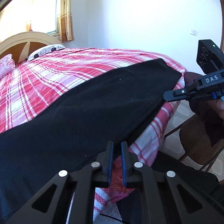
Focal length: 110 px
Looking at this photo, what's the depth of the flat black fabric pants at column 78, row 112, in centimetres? Approximately 16.2 cm
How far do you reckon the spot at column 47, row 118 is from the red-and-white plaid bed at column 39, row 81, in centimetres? Approximately 27.8 cm
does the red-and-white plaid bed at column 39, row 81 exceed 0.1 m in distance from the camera Yes
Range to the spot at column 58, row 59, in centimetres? Approximately 61.8 cm
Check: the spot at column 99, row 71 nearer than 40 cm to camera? Yes
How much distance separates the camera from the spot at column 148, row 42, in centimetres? Approximately 129.3 cm
